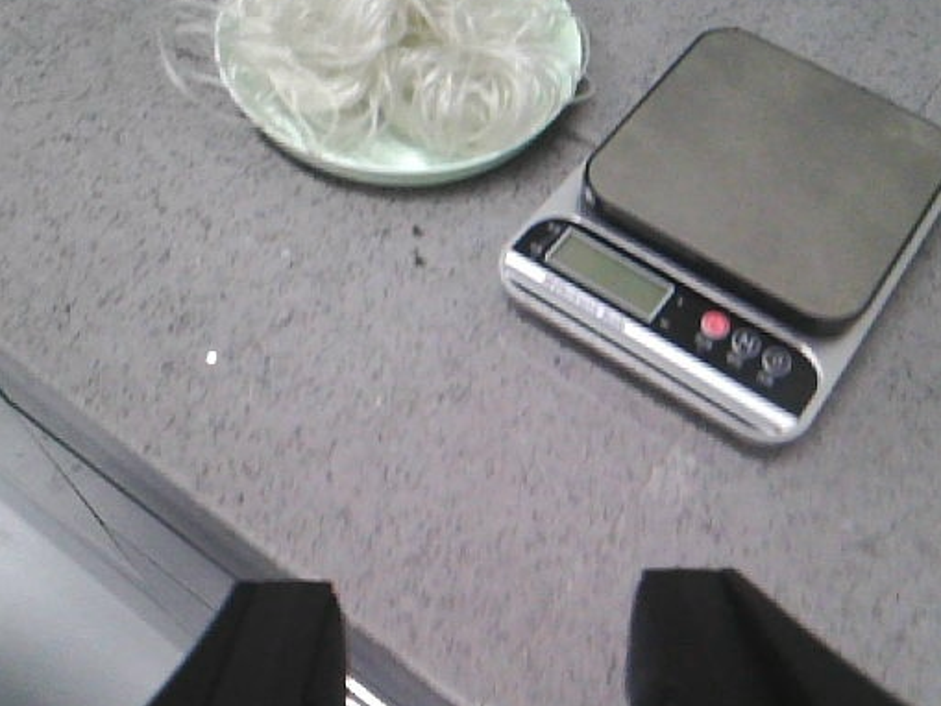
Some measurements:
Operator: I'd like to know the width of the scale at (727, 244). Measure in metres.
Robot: about 0.140 metres
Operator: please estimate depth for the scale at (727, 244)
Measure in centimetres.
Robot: about 39.1 centimetres
